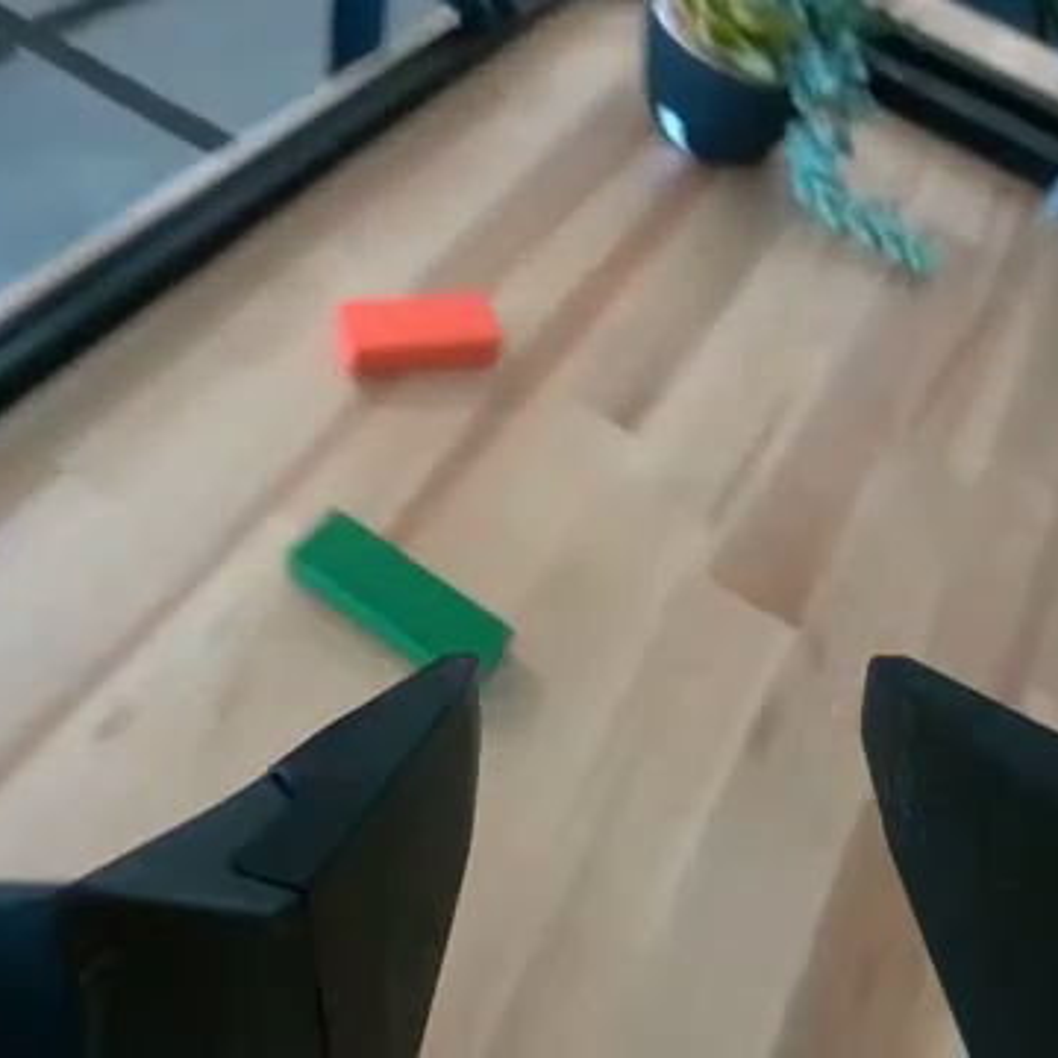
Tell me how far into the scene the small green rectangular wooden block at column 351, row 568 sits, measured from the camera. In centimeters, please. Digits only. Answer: 31.1
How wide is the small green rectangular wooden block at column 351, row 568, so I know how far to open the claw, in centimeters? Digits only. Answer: 2.6
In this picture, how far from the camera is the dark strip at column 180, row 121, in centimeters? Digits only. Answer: 175.3
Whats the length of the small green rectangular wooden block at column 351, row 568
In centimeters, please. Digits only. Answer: 7.6
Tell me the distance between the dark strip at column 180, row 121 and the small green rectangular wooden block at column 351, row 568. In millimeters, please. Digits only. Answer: 1784
